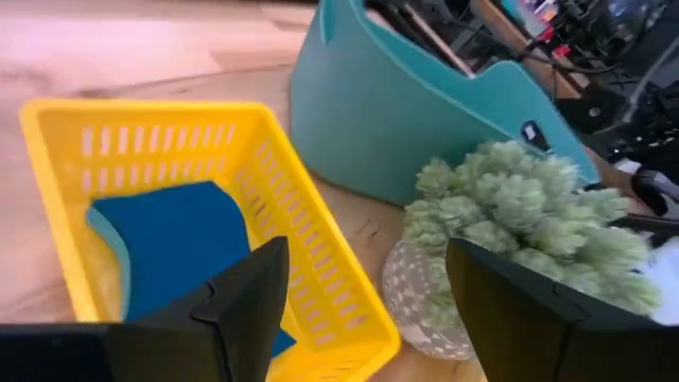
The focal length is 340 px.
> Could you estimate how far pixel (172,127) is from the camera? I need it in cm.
From the lens, pixel (172,127) is about 17.0 cm away.
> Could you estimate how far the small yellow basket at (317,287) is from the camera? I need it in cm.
From the lens, the small yellow basket at (317,287) is about 19.3 cm away.
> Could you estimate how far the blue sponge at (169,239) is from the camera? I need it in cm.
From the lens, the blue sponge at (169,239) is about 17.8 cm away.
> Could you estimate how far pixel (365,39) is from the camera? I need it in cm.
From the lens, pixel (365,39) is about 19.2 cm away.
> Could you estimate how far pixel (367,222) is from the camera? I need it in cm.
From the lens, pixel (367,222) is about 28.4 cm away.
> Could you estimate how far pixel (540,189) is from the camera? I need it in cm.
From the lens, pixel (540,189) is about 16.1 cm away.
